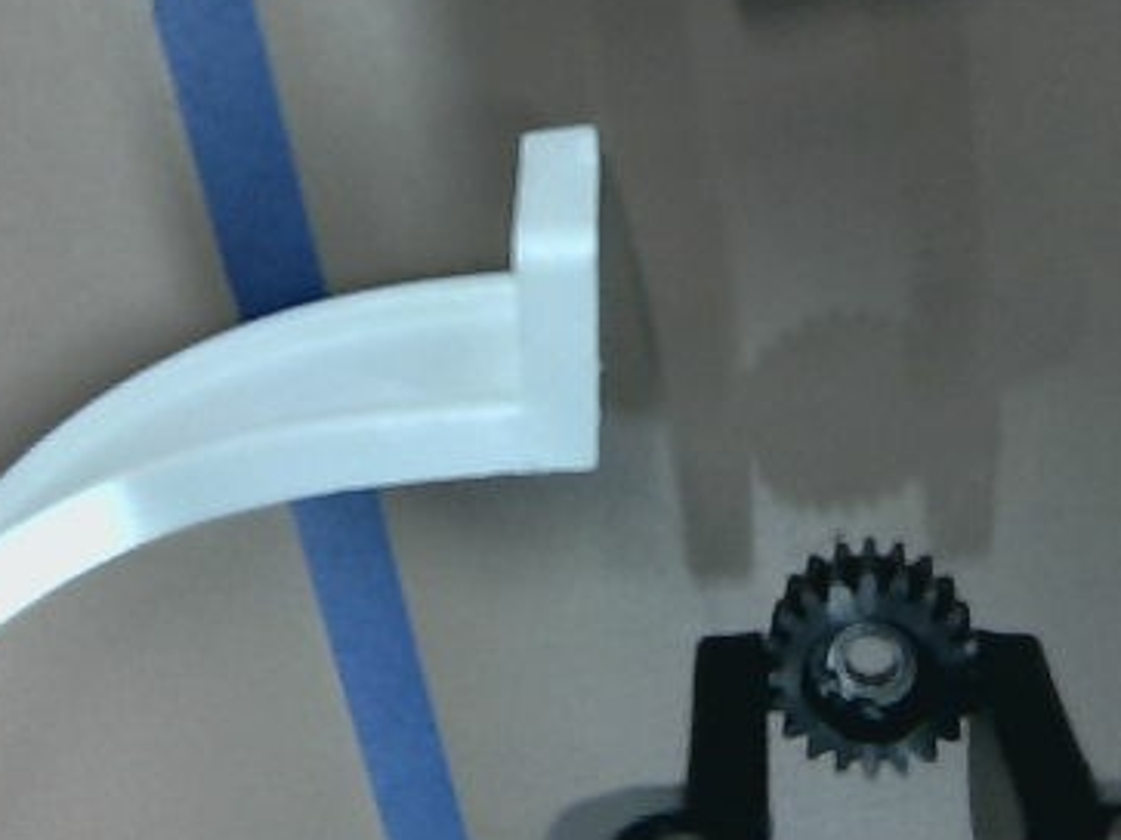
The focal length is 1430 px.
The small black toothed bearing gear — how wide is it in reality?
approx. 2.2cm
